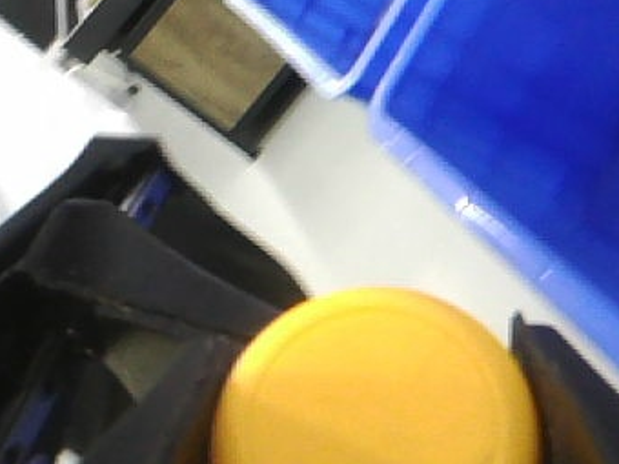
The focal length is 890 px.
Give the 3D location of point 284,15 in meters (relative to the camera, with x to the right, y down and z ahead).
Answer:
(-0.026, -0.222, 0.906)

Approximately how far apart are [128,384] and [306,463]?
0.09 m

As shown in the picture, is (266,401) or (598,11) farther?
(598,11)

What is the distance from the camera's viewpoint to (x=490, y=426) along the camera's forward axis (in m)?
0.10

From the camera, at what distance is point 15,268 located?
18.4 cm

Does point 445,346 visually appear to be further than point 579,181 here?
No

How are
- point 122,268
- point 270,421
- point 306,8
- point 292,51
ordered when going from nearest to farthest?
point 270,421, point 122,268, point 292,51, point 306,8

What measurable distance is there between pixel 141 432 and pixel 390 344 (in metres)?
0.03

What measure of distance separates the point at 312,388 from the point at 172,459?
0.75 inches

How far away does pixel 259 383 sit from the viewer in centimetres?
10.0

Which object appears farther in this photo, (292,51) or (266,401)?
(292,51)

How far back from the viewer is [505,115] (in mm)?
526

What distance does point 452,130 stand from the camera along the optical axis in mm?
517

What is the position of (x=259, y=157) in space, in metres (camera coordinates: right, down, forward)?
(-0.159, -0.237, 2.841)

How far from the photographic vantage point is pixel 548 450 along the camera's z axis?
96mm

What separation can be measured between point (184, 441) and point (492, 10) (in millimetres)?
448

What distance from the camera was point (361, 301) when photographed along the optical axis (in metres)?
0.11

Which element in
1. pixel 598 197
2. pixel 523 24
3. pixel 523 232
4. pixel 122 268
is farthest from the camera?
pixel 598 197

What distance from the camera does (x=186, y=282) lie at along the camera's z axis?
180 millimetres

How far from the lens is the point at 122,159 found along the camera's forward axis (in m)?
0.22

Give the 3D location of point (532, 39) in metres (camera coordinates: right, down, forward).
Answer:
(0.130, -0.112, 0.511)
